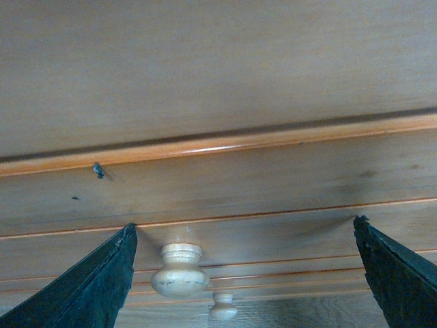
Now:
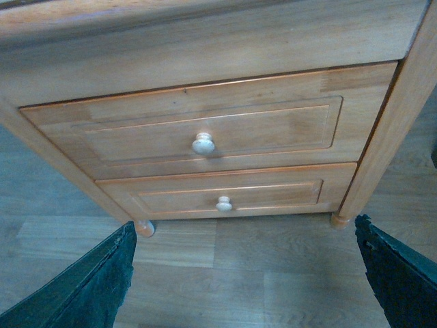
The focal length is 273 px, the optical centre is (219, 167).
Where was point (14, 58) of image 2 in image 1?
out of view
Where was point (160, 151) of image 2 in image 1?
hidden
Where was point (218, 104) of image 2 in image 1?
[217, 198]
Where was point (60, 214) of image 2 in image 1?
out of view
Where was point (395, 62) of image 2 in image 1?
out of view
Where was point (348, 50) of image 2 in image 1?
out of view
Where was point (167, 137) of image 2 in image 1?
hidden
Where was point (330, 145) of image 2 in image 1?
out of view
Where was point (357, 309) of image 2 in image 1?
out of view
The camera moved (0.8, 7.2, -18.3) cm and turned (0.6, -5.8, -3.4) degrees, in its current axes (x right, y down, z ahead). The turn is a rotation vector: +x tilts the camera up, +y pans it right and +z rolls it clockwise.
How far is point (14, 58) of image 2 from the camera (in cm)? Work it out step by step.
In image 1: out of view, so can't triangulate
Depth by eye: about 22.7 cm
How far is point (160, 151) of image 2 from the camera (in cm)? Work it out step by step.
In image 1: hidden, so can't triangulate
Depth by eye: about 33.2 cm
